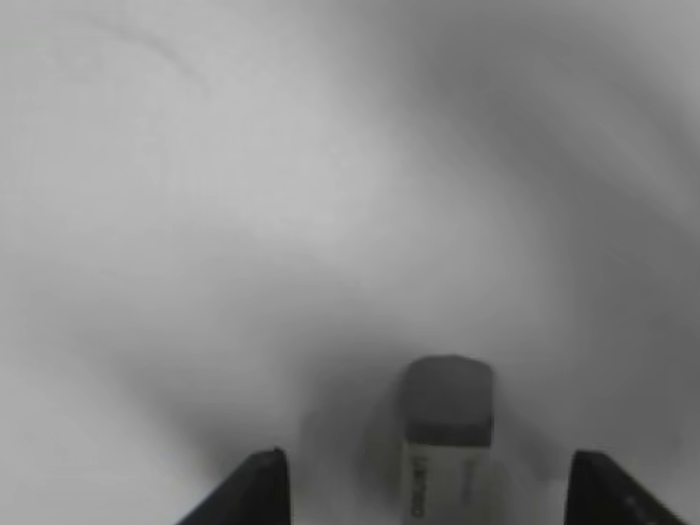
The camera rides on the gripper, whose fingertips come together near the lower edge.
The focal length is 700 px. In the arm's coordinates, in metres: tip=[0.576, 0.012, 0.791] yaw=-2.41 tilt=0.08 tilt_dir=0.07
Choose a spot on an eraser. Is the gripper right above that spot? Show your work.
Eraser: at (443, 520)
Spot straight below the gripper: (425, 483)
Gap right in the image: about 0.003 m
Gap up in the image: about -0.008 m
Image right, in the arm's axes = (cos(yaw), sin(yaw)) = (cos(-2.41), sin(-2.41)) = (-0.744, -0.668)
Image up, in the arm's axes = (-sin(yaw), cos(yaw)) = (0.668, -0.744)
Move = gap right * image right + gap up * image up = 0.003 * (-0.744, -0.668) + (-0.008) * (0.668, -0.744) = (-0.008, 0.004) m
New position = tip + move = (0.576, 0.012) + (-0.008, 0.004) = (0.568, 0.016) m
Distance to move = sqrt((-0.008)^2 + 0.004^2) = 0.009 m
Lined up (within 0.02 m)? 0.009 < 0.02, so yes
